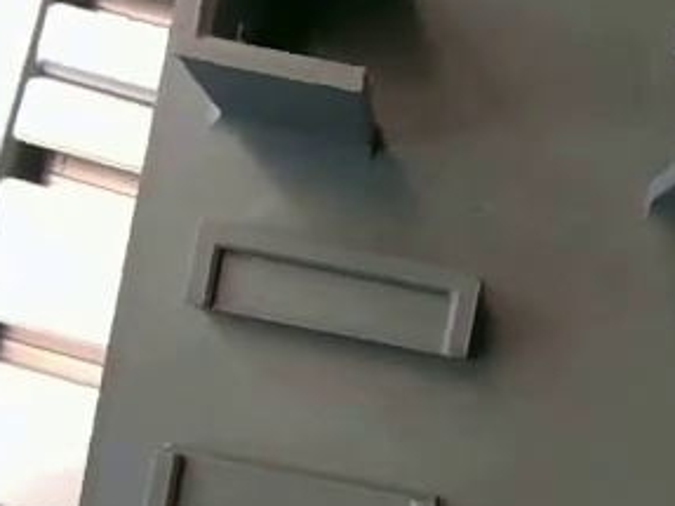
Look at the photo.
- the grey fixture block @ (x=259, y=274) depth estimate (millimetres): 190
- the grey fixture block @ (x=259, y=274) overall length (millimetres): 58
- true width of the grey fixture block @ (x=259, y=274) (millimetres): 17
